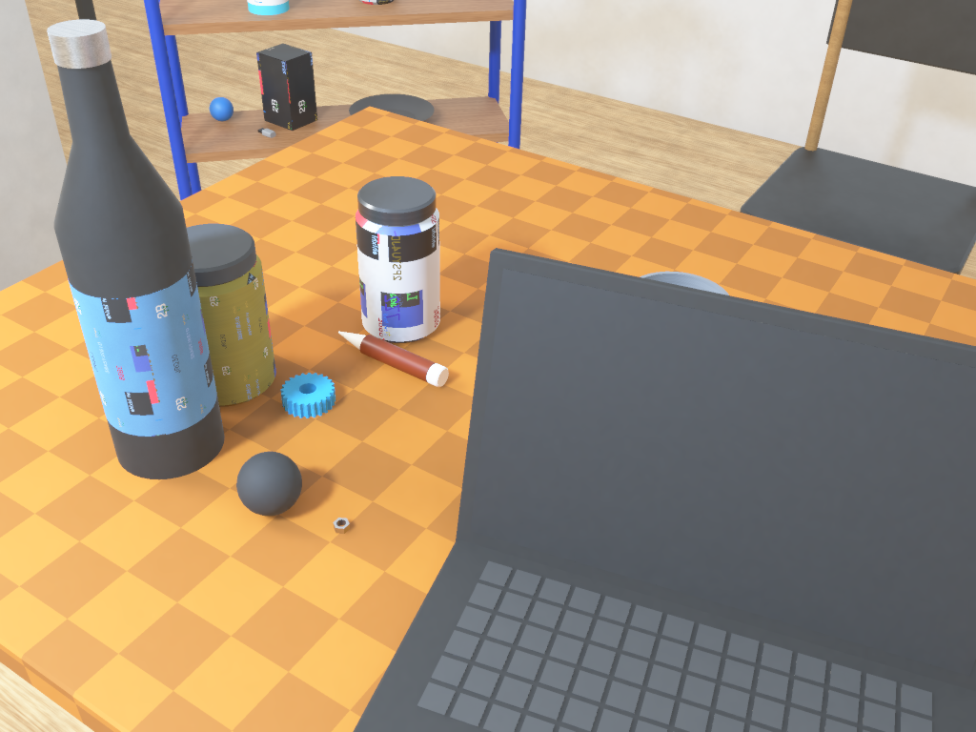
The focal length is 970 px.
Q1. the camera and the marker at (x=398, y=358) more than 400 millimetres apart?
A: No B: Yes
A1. B

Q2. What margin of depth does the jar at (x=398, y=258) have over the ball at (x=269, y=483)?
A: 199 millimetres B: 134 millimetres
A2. B

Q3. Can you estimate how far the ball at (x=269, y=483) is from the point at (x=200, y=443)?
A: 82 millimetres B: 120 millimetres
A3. A

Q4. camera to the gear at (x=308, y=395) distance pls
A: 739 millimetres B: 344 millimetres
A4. A

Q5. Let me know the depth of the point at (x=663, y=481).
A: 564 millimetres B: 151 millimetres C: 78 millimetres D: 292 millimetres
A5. A

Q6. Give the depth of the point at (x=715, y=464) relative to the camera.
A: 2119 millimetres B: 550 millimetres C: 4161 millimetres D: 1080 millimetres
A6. B

